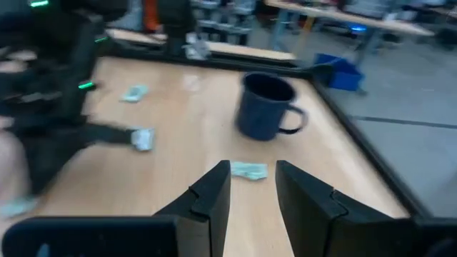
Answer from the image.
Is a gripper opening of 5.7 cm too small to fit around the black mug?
yes

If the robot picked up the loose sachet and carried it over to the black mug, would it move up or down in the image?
up

